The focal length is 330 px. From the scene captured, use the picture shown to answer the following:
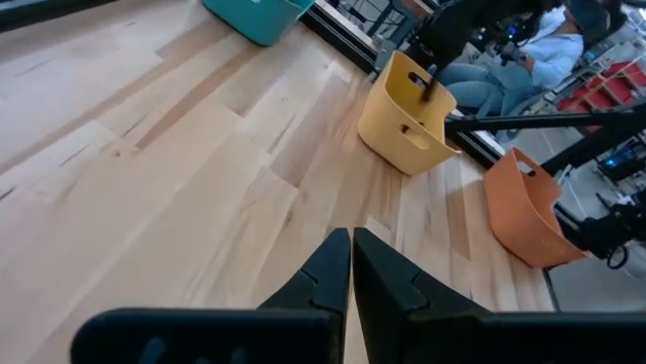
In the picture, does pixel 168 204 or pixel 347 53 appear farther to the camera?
pixel 347 53

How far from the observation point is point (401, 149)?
17.97 inches

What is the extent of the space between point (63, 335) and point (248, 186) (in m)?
0.174

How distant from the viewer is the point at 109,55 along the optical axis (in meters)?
0.316

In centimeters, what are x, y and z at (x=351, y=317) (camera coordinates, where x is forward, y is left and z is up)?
(29.4, -2.5, -12.0)

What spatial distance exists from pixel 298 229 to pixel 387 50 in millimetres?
518

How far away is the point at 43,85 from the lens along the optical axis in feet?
0.856

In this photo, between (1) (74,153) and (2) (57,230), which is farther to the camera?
(1) (74,153)

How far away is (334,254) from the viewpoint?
0.271ft

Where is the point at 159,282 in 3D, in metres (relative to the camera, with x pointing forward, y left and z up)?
(0.224, 0.111, -0.068)

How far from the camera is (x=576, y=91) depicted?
4228 mm

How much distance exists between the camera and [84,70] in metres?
0.290

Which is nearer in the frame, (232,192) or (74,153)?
(74,153)

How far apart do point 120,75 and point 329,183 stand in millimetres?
234

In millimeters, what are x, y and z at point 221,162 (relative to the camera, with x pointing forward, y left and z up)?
(316, 96, 18)

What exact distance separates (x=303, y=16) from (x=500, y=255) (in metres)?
0.532

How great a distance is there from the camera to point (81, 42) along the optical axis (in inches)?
12.06

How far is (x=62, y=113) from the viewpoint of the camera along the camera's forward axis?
25.6cm

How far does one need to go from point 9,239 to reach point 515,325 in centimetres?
26.0

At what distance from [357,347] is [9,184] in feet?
0.904

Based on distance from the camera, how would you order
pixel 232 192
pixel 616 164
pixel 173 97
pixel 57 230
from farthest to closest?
pixel 616 164 → pixel 173 97 → pixel 232 192 → pixel 57 230

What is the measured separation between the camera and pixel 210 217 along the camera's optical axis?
0.903 feet

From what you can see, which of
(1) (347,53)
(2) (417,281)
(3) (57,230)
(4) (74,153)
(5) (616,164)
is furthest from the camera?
(5) (616,164)
